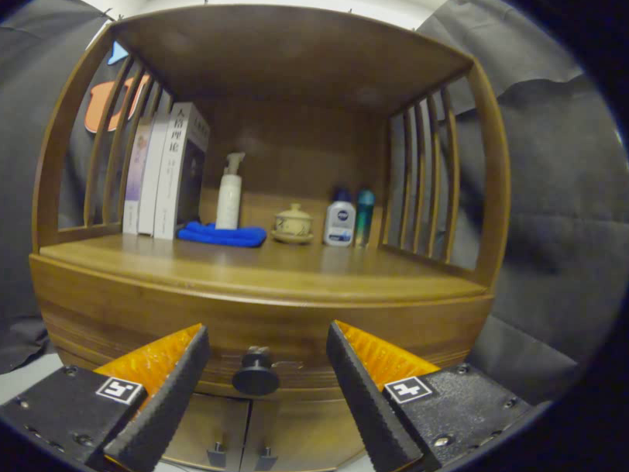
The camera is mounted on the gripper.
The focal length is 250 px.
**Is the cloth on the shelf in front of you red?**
No, the cloth on the shelf is blue.

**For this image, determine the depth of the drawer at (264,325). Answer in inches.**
7.6 inches from the camera.

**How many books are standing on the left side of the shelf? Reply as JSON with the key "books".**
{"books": 3}

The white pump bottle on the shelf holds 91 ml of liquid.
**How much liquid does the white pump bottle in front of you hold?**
The white pump bottle holds 91 ml of liquid.

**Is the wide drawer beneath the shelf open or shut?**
The wide drawer is shut.

